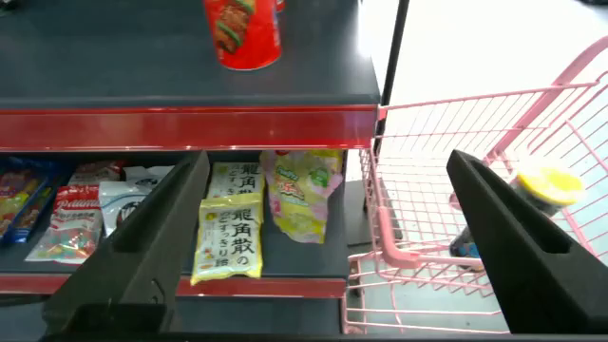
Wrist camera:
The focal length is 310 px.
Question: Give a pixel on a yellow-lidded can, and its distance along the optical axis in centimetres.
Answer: (543, 184), 34.6 centimeters

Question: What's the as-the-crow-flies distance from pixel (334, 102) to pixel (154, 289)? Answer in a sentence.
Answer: I'd say 21.3 centimeters.

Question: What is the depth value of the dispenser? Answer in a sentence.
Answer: I can't find the dispenser in this picture.

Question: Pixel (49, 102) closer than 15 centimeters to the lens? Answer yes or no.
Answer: No.

